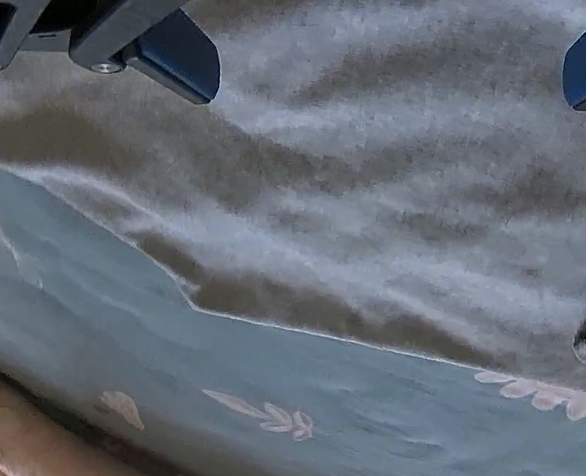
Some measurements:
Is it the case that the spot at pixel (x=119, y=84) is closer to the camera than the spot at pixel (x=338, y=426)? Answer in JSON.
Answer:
{"answer": true}
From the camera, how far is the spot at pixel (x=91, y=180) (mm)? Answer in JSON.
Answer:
{"answer_mm": 284}
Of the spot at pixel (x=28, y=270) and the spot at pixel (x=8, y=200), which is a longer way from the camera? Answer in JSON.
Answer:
{"answer": "spot at pixel (x=28, y=270)"}
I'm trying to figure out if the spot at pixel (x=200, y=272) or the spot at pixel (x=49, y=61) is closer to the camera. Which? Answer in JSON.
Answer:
{"answer": "spot at pixel (x=49, y=61)"}
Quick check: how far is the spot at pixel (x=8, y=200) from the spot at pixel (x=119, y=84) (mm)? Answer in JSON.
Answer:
{"answer_mm": 206}
